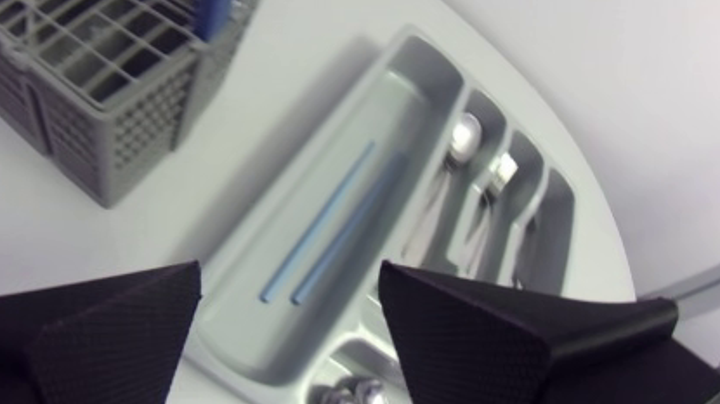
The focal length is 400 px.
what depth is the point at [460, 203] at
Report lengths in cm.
36.1 centimetres
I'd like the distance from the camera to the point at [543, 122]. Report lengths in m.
0.574 metres
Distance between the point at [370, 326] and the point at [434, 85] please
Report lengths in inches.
10.4 inches
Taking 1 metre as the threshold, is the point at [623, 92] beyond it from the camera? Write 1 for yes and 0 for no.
0
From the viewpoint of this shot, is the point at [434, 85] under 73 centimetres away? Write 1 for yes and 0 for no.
1
